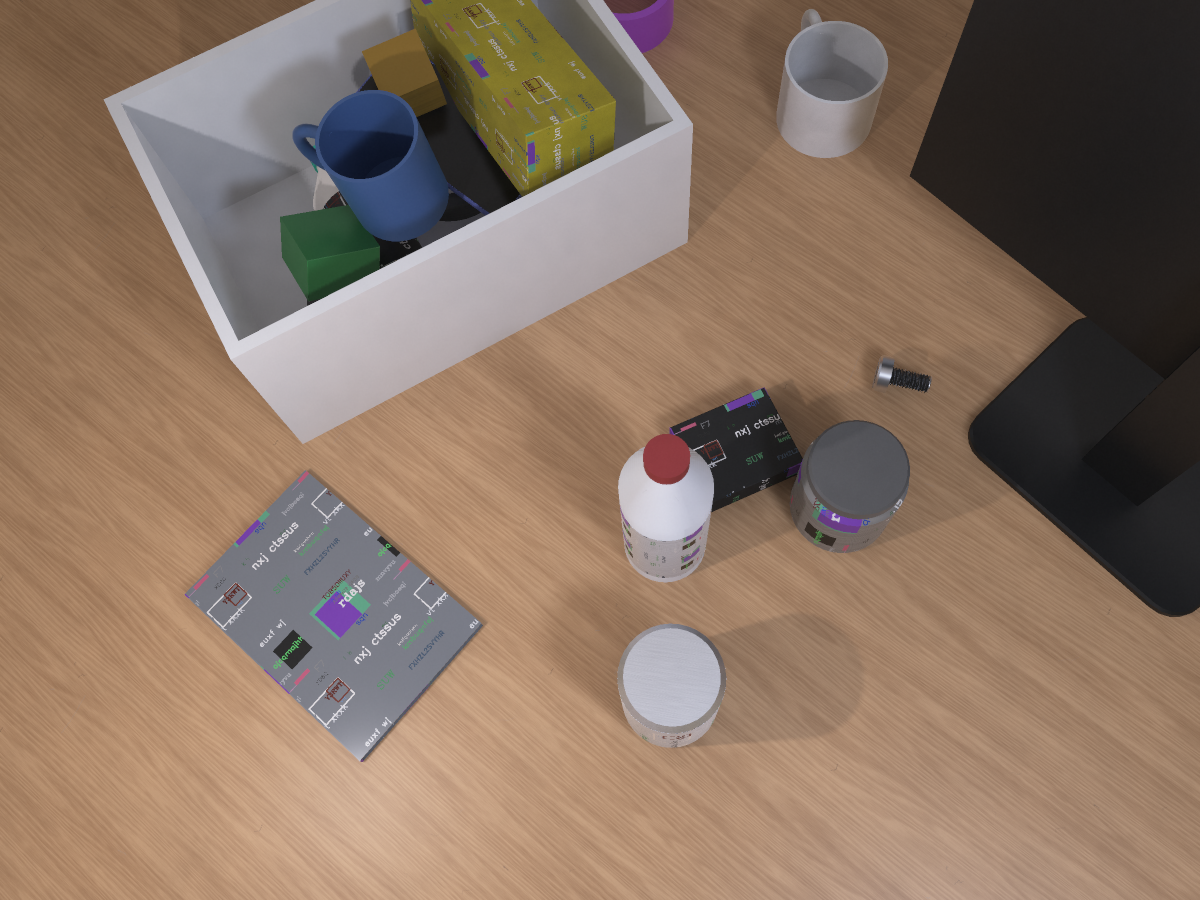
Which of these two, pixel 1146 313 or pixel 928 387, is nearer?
pixel 1146 313

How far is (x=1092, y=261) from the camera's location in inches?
29.98

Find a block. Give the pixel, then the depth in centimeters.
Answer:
[327, 250], 86.1 centimeters

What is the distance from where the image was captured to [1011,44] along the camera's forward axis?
0.68 m

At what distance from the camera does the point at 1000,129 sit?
74.2 cm

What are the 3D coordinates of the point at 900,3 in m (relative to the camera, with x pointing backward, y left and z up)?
(-1.071, -0.290, 0.431)

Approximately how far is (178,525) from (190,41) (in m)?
0.50

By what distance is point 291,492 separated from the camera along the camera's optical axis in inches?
36.14

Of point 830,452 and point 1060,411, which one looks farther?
point 1060,411

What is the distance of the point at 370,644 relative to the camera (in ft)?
2.86

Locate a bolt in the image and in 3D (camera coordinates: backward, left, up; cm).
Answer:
[898,377], at (-91.5, -24.6, 6.0)

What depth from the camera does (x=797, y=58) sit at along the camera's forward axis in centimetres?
99.8

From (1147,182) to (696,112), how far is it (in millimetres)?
464

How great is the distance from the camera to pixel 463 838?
0.83 m

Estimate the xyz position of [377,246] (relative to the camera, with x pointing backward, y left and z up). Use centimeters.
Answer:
(-87.5, 17.5, 16.0)

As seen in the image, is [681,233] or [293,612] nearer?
[293,612]

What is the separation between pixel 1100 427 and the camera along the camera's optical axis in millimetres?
902

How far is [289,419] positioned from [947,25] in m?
0.71

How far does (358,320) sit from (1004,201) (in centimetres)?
47.6
